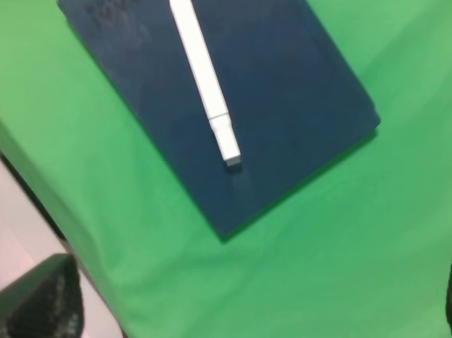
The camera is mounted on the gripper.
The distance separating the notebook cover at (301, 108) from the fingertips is 26.6 centimeters.
